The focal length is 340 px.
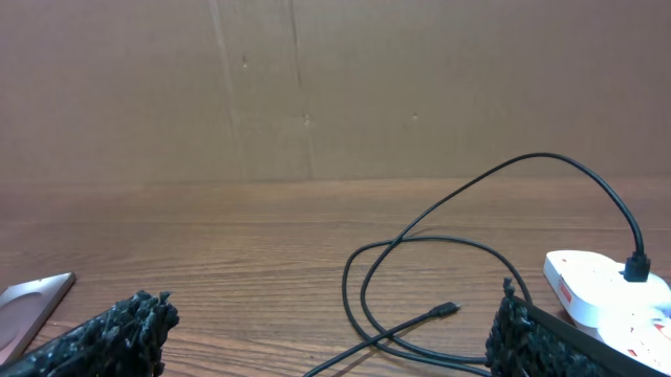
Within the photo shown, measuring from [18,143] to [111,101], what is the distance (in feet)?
0.97

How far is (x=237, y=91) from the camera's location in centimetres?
62.3

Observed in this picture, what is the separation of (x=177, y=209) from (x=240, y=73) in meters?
0.27

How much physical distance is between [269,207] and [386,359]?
33.9cm

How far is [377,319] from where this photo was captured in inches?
13.01

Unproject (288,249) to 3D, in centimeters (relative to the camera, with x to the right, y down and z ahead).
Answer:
(-5.8, 8.4, 45.5)

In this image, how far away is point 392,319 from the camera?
0.33 meters

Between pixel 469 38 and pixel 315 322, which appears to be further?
pixel 469 38

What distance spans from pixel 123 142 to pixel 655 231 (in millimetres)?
899

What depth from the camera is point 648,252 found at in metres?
0.38

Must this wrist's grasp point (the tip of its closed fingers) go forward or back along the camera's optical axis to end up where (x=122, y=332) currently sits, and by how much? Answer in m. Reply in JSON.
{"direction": "back", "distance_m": 0.020}

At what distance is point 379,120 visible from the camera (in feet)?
1.95

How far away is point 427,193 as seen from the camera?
1.839ft

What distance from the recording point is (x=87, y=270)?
18.04 inches

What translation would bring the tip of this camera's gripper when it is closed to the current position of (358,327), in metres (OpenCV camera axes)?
(0.024, 0.098, 0.228)

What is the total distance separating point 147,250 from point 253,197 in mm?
193

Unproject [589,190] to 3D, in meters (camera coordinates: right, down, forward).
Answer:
(0.393, 0.005, 0.515)

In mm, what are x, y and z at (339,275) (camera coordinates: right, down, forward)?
(8, 104, 397)

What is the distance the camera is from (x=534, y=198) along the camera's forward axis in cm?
51.0

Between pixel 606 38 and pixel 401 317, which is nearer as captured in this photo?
pixel 401 317

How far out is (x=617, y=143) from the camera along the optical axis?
21.13 inches

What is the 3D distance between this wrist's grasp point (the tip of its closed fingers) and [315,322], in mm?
261

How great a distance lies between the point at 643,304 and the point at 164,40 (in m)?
0.74

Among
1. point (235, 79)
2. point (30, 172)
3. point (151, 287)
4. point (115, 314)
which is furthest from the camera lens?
point (30, 172)

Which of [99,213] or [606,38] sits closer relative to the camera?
[606,38]

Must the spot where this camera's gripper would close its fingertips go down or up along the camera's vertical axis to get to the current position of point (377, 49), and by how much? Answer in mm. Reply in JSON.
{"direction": "up", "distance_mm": 257}

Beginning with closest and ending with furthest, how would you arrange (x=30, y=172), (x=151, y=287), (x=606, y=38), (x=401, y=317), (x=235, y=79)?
(x=401, y=317), (x=151, y=287), (x=606, y=38), (x=235, y=79), (x=30, y=172)
